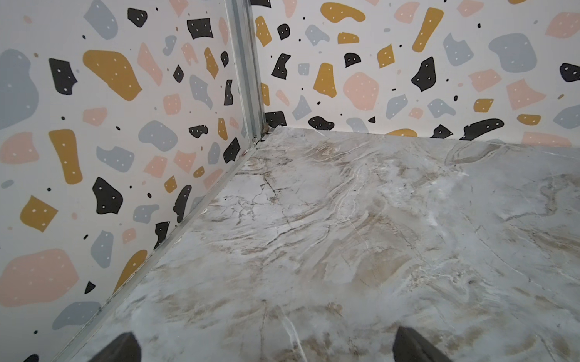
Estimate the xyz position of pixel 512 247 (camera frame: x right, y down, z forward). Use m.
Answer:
(0.203, 0.058, 0.255)

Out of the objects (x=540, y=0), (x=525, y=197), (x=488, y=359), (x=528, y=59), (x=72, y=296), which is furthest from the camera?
(x=528, y=59)

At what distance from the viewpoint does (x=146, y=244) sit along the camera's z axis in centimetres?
32.6

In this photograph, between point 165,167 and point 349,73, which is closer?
point 165,167

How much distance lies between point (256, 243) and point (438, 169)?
0.257m

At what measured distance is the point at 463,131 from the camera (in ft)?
1.459

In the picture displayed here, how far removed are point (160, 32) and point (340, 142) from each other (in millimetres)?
294

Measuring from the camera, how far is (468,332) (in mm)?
195

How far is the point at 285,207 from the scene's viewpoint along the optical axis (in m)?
0.320

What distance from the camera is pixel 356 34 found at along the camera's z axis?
424 mm

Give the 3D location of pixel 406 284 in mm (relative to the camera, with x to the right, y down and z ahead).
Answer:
(99, 84, 228)

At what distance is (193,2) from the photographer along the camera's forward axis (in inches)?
14.52

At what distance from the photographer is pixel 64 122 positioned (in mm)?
231

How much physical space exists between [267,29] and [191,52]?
0.150 metres

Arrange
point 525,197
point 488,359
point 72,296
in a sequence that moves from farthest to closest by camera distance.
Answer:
1. point 525,197
2. point 72,296
3. point 488,359

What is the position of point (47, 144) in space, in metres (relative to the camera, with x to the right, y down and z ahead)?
(-0.220, -0.031, 0.219)

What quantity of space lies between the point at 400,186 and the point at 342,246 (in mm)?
123

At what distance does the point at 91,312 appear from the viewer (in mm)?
263

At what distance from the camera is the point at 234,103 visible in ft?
1.598

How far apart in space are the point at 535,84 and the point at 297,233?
0.379m

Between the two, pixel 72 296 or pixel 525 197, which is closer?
pixel 72 296

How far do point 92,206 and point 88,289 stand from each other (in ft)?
0.284
